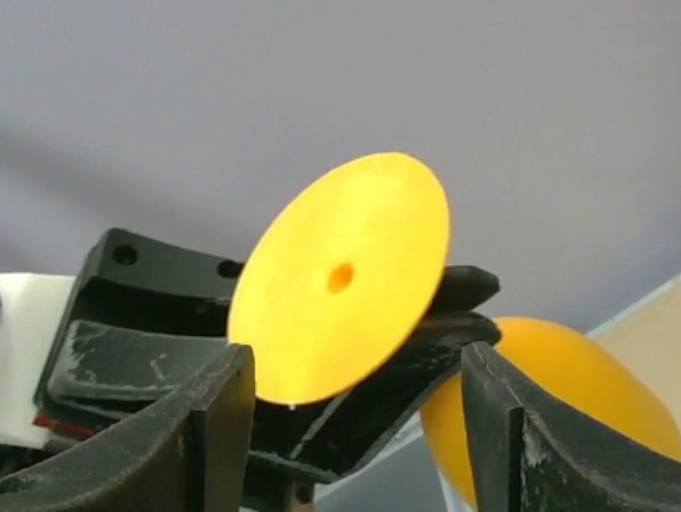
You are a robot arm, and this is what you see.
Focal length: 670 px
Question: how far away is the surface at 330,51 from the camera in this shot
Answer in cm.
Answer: 53.2 centimetres

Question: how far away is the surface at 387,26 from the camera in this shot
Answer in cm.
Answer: 52.0 centimetres

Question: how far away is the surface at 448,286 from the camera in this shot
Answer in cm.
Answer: 18.8 centimetres

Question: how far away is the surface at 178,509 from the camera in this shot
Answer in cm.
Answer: 8.6 centimetres

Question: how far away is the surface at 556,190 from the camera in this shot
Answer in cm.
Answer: 60.9 centimetres

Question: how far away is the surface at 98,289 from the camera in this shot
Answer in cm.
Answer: 20.2 centimetres

